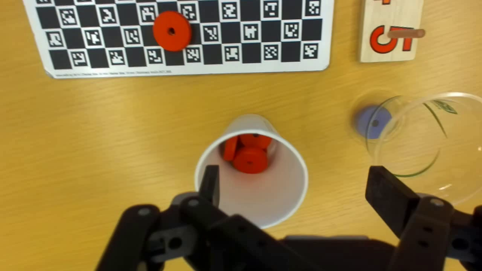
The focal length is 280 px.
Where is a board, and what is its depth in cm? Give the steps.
Pixel: (258, 36)
Edges: (35, 39), (331, 39)
Apparent span = 331 - 35 = 296 px
Physical span ≈ 29.9 cm
Distance from the camera = focal length * physical span / apparent span = 280 * 29.9 / 296 = 28.3 cm
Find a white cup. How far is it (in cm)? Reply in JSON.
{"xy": [263, 196], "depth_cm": 26.3}
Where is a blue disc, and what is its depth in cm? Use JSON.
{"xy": [374, 113], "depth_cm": 24.7}
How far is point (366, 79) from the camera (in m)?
0.30
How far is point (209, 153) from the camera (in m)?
0.22
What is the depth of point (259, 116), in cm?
30.8
